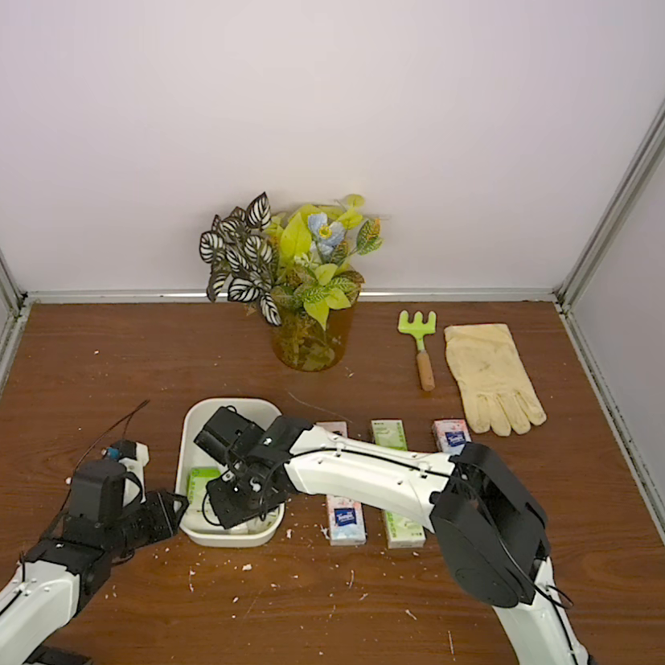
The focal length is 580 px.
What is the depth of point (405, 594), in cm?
85.1
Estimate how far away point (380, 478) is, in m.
0.569
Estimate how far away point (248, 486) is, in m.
0.681
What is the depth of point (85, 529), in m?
0.684
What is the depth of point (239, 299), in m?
0.945
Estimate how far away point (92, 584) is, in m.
0.637
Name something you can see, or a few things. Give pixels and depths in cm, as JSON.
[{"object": "amber vase with plants", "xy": [298, 262], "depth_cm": 98.3}]
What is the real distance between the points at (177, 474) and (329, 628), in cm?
31.1
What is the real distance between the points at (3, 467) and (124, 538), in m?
0.369
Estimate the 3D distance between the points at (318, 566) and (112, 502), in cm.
35.0
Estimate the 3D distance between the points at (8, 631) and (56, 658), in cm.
19.3
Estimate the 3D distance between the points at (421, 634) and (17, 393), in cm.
80.3
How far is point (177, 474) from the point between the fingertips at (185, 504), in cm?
4.7
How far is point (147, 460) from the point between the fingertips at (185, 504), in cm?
10.1
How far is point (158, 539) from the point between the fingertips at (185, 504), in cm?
10.4
